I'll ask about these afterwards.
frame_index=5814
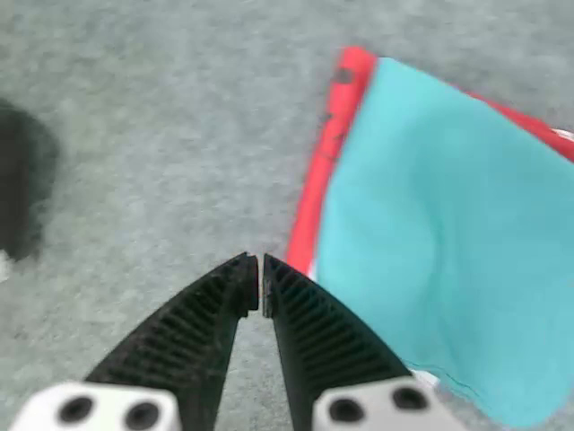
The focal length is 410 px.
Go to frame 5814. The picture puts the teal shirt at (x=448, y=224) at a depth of 21 cm.
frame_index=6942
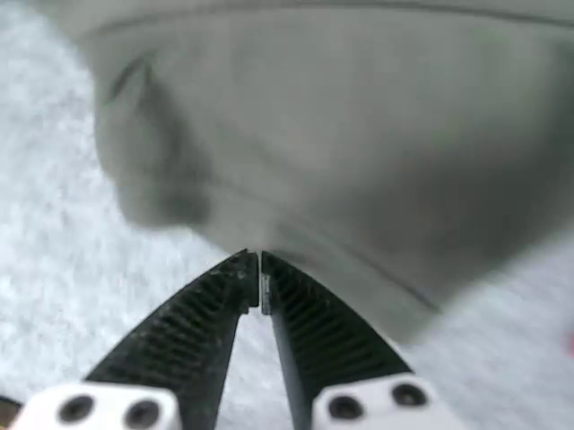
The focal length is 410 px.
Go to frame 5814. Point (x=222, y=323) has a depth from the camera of 10 cm.
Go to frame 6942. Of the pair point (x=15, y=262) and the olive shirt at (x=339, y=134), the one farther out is point (x=15, y=262).
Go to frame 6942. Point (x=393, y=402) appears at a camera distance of 8 cm.
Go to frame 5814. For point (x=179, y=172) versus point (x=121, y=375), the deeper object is point (x=179, y=172).
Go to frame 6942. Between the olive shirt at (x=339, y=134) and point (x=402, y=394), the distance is 7 cm.
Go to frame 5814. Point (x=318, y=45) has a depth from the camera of 23 cm.
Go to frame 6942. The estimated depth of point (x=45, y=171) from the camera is 13 cm.
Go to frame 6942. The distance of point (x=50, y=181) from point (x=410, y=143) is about 11 cm.
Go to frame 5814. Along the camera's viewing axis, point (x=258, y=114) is 23 cm out.
